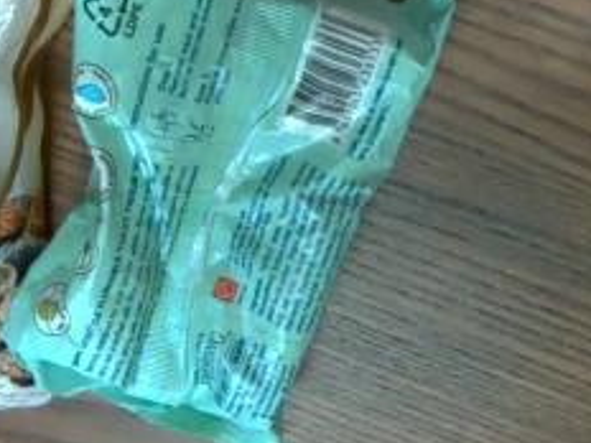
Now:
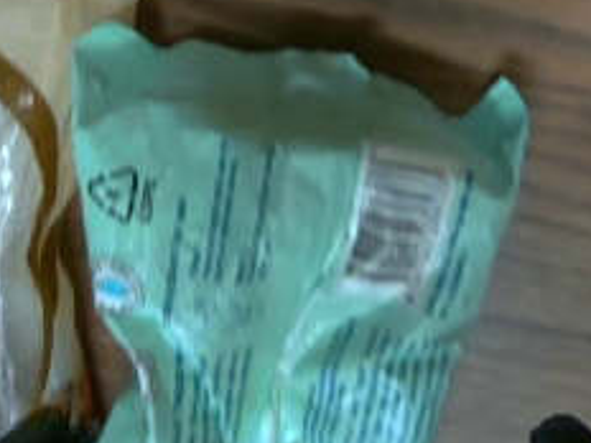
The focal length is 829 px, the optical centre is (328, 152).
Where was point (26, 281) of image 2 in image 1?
[10, 92]
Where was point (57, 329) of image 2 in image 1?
[26, 145]
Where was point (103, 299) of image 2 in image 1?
[81, 102]
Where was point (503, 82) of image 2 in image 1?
out of view
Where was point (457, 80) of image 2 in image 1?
out of view
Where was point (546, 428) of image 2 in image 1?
on the gripper
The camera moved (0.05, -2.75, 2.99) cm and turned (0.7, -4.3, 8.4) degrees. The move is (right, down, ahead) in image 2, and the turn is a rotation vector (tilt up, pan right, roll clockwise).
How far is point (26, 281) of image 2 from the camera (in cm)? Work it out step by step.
Match in image 1: (10, 92)
Lens distortion: small
Corrected for the turn = (10, 92) rotated by (-0.7, 4.3, -8.4) degrees = (75, 145)
Disparity in y = 145 − 281 = -136 px
Pixels from centre = 145 − 152 = -7 px
Depth = (focal length × move down − pixels from centre × move ahead) ÷ disparity = (829 × (-2.75) − (-7) × 2.99) ÷ (-136) = (-2279.75 − (-20.93)) ÷ (-136) = -2258.82 ÷ (-136) = 16.6 cm
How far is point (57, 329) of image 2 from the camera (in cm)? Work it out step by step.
Match in image 1: (26, 145)
Lens distortion: small
Corrected for the turn = (26, 145) rotated by (-0.7, 4.3, -8.4) degrees = (97, 194)
Disparity in y = 194 − 329 = -135 px
Pixels from centre = 194 − 152 = 42 px
Depth = (focal length × move down − pixels from centre × move ahead) ÷ disparity = (829 × (-2.75) − 42 × 2.99) ÷ (-135) = (-2279.75 − 125.58) ÷ (-135) = -2405.33 ÷ (-135) = 17.8 cm
